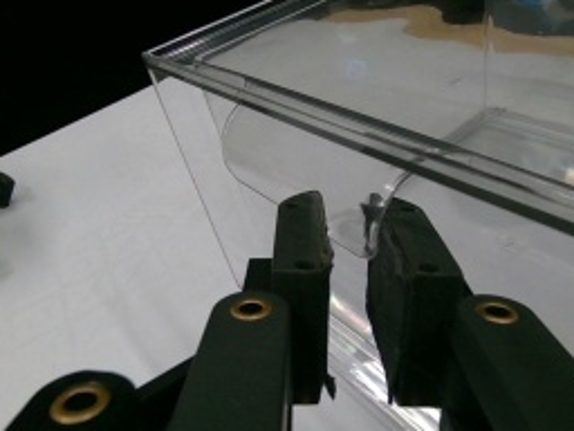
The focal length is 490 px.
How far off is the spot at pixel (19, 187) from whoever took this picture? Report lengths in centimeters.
37.3 centimeters
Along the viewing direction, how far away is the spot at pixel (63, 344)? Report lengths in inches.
9.1 inches
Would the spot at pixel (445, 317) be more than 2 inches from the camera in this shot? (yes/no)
yes
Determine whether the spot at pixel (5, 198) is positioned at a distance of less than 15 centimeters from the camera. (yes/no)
no
